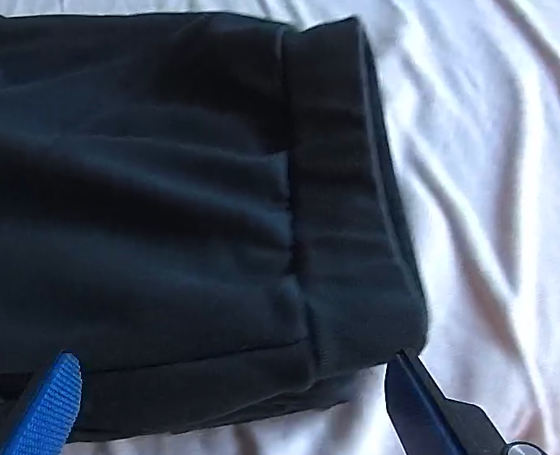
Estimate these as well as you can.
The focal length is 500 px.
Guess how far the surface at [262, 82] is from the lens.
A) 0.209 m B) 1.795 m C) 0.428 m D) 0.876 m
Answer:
A) 0.209 m
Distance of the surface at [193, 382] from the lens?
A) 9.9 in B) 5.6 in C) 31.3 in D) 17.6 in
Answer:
B) 5.6 in
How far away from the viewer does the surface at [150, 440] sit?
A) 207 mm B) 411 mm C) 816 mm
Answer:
A) 207 mm
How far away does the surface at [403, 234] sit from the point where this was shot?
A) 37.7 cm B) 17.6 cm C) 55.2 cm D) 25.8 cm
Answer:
B) 17.6 cm
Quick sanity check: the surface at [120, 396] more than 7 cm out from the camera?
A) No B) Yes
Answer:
B) Yes
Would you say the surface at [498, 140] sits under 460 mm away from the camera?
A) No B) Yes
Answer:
B) Yes
